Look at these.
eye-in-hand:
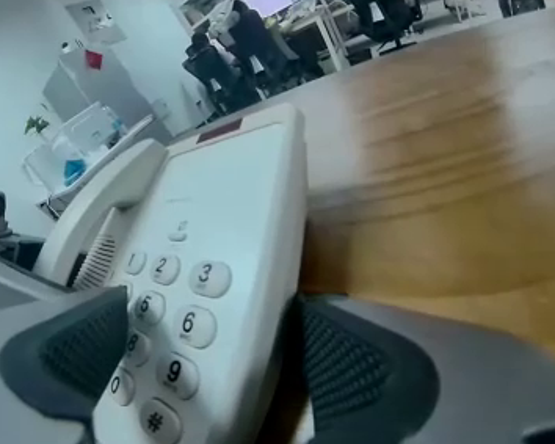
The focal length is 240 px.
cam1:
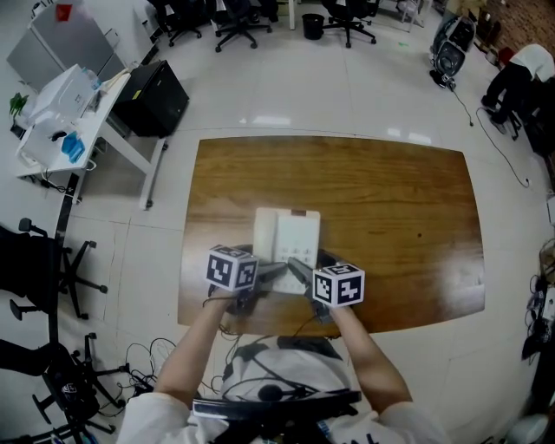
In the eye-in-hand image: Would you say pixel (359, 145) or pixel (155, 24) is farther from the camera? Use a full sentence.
Between pixel (155, 24) and pixel (359, 145), the one that lies farther from the camera is pixel (155, 24).
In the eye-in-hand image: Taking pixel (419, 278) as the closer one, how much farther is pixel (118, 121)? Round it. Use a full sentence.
The depth offset of pixel (118, 121) relative to pixel (419, 278) is 86 centimeters.
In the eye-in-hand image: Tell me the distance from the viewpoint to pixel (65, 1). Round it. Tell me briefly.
The depth of pixel (65, 1) is 98 centimeters.
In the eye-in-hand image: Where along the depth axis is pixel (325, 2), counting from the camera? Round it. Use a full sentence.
The estimated depth of pixel (325, 2) from the camera is 219 centimeters.
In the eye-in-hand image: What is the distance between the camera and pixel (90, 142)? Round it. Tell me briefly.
The camera's distance to pixel (90, 142) comes out to 91 centimeters.
